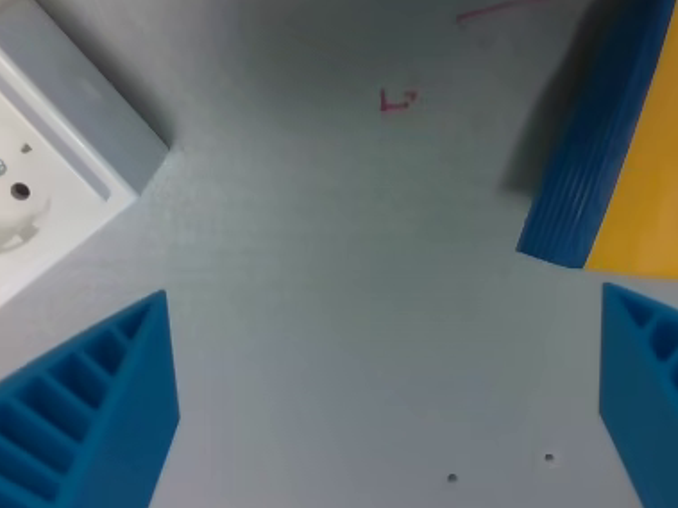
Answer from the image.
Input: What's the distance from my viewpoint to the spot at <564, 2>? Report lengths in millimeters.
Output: 331 millimetres
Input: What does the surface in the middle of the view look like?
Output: It is a smooth, plain grey surface with a few red marks and small holes.
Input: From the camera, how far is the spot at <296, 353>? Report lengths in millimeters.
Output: 382 millimetres
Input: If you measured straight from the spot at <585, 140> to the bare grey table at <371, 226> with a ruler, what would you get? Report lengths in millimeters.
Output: 81 millimetres
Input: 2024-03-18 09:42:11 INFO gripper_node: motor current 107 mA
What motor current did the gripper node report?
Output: The gripper node reported a motor current of 107 mA.
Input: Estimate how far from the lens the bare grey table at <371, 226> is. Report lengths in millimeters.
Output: 362 millimetres
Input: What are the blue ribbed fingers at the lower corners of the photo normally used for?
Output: Gripping and holding objects
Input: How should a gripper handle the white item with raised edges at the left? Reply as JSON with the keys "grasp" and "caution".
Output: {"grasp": "pinch one of its raised edges", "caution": "grip gently and keep it level while lifting"}
